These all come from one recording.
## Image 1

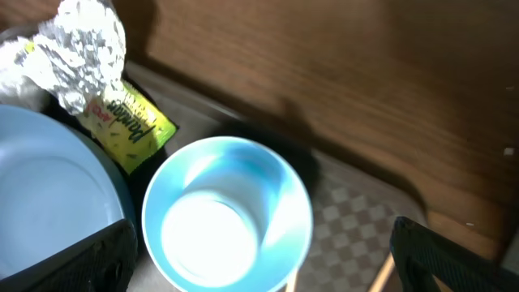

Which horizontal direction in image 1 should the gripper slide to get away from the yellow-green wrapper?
right
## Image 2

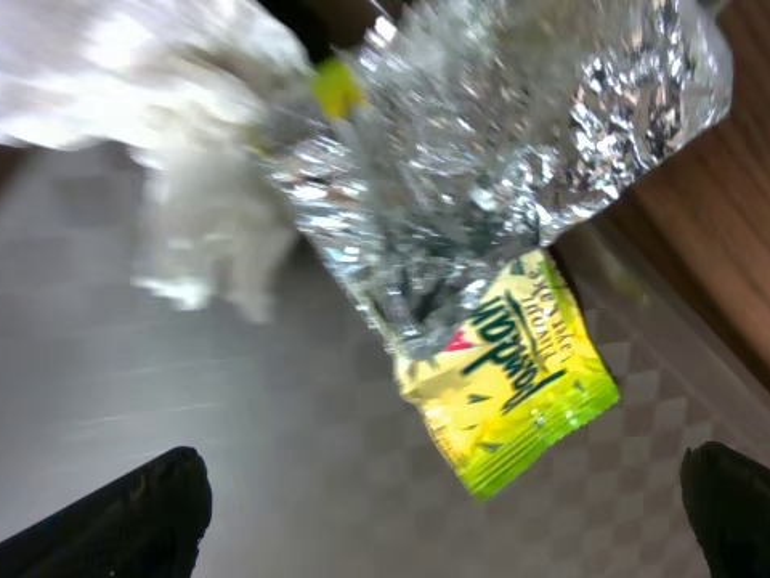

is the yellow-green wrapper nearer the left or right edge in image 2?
right
